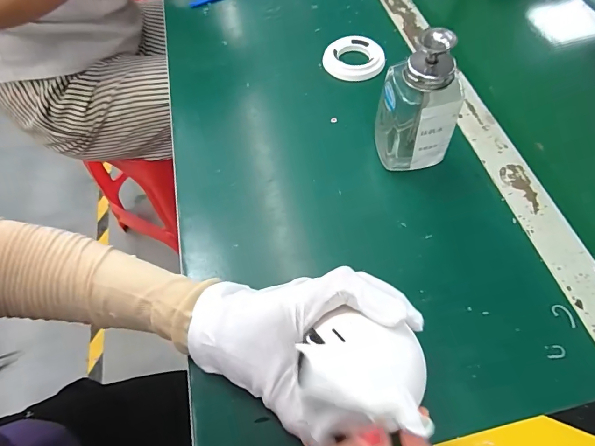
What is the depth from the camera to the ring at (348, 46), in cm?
44.3
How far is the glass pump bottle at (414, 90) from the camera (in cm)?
32.3
